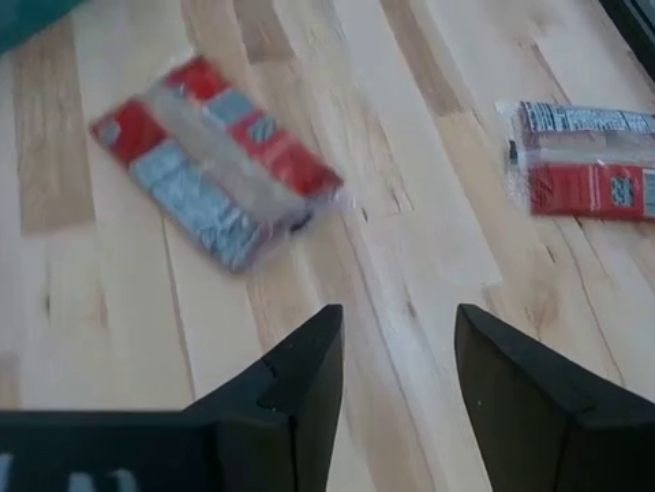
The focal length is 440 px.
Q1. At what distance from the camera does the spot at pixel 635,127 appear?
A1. 34.6 centimeters

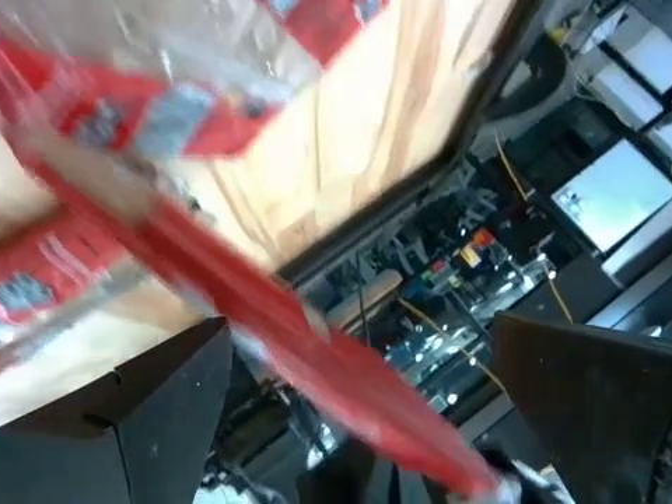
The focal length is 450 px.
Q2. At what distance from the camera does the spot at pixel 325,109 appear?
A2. 28.8 centimeters

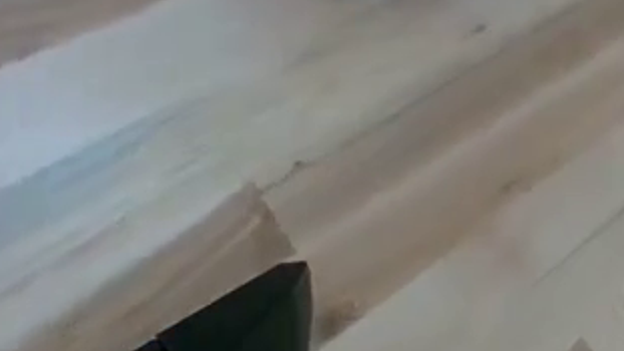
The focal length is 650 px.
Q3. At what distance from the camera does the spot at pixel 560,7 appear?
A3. 42.1 centimeters

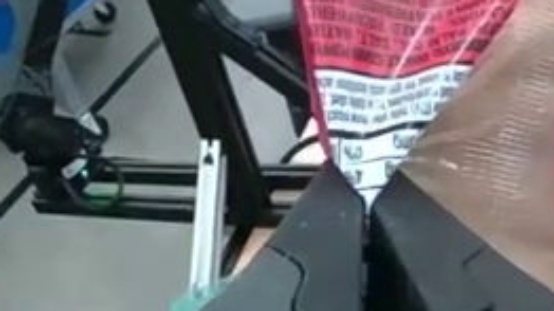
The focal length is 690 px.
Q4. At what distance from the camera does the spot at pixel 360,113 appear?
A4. 10.2 centimeters

